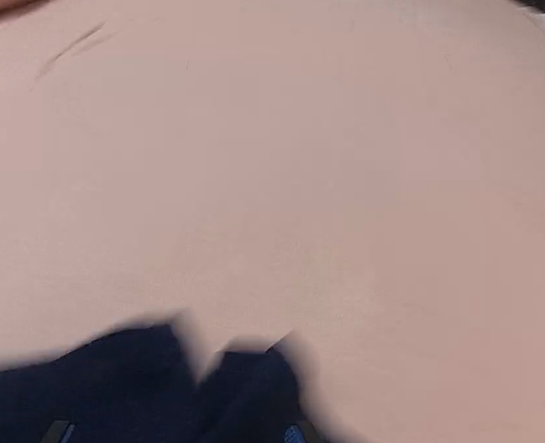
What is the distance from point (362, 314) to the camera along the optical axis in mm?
205

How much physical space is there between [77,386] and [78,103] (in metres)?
0.266

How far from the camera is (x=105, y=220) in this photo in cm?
23.6

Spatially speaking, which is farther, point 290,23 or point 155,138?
point 290,23

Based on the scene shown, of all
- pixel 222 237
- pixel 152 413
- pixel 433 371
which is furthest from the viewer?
pixel 222 237

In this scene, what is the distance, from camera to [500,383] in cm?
18.4

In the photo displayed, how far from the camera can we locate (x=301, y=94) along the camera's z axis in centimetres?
33.8

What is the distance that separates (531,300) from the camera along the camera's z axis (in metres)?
0.220

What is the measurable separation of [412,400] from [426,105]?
0.269m

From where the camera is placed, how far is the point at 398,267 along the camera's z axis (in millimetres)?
226

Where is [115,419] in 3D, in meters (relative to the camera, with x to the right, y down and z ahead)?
(-0.066, 0.085, 0.150)

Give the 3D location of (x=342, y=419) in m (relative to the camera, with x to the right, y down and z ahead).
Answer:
(0.035, 0.088, 0.168)

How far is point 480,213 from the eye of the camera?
26.3 cm

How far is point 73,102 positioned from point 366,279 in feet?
0.961

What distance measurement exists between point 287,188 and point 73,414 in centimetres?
18.1

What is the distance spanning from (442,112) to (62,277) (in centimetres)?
33.8

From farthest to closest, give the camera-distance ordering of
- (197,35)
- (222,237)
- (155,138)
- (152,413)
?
(197,35)
(155,138)
(222,237)
(152,413)

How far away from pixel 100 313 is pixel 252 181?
0.415 feet

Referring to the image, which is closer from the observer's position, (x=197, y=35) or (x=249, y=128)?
(x=249, y=128)

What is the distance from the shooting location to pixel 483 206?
0.268m

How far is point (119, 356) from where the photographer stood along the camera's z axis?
17.5cm

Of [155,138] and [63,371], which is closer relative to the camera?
[63,371]

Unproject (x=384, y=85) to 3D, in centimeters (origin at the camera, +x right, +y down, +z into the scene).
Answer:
(11.0, -13.2, 36.3)
